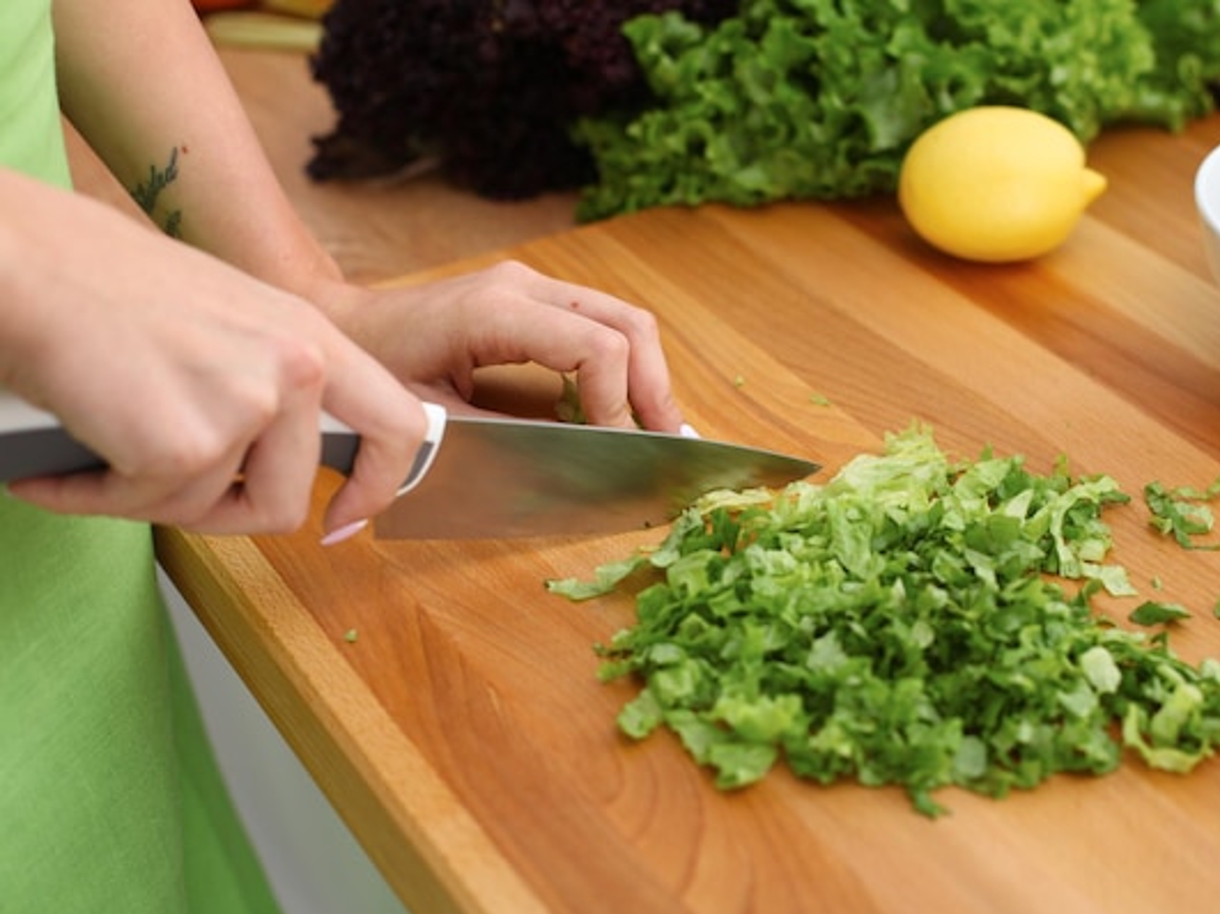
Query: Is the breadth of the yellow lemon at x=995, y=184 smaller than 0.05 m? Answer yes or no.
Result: No
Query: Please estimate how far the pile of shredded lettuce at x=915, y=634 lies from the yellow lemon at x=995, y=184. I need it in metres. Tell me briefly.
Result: Approximately 0.292 m.
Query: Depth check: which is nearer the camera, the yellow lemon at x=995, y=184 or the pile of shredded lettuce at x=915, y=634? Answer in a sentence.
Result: The pile of shredded lettuce is in front.
